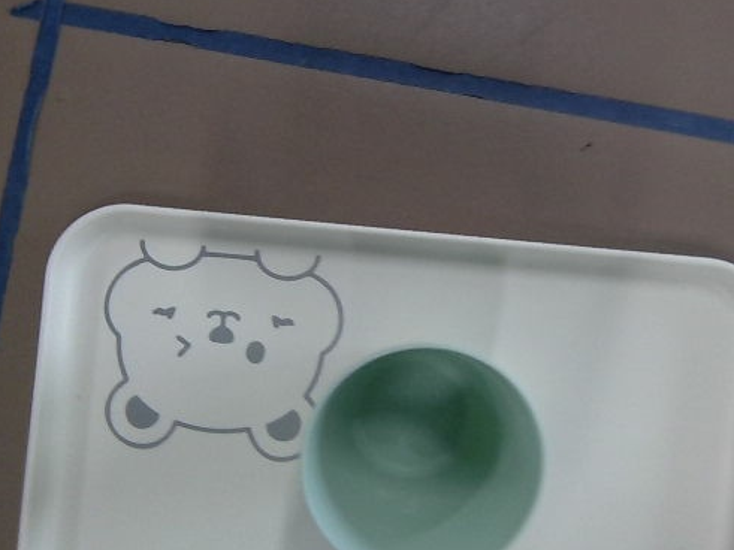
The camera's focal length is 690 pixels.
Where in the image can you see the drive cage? Can't see any drive cage.
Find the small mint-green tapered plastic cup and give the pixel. (x=420, y=461)
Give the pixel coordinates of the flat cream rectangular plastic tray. (x=645, y=341)
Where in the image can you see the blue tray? No blue tray visible.
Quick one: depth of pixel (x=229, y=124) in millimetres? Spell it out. Three hundred one millimetres.
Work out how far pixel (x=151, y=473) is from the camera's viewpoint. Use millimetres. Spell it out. Three hundred one millimetres.
